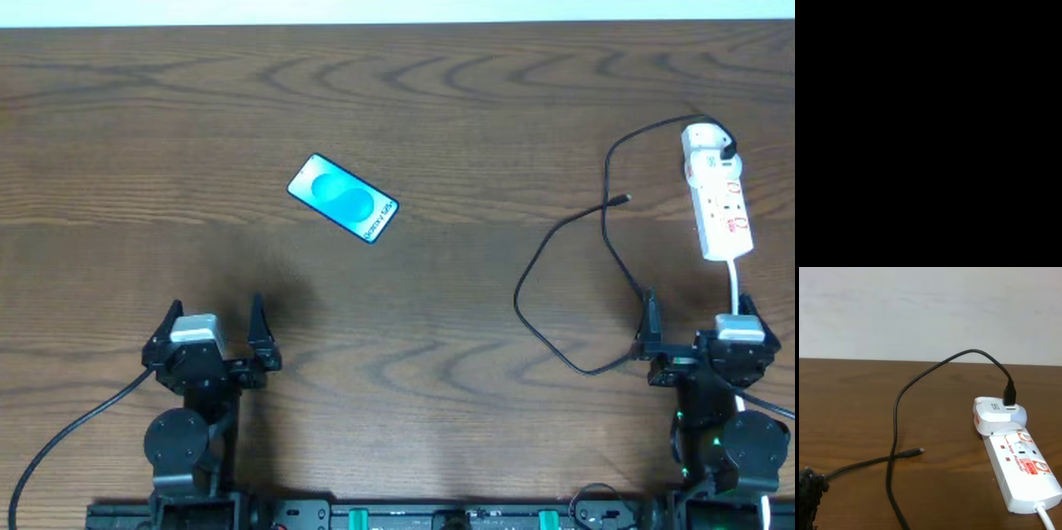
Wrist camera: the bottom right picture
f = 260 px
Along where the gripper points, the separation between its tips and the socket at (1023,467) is 6.4 inches.
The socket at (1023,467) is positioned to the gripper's right.
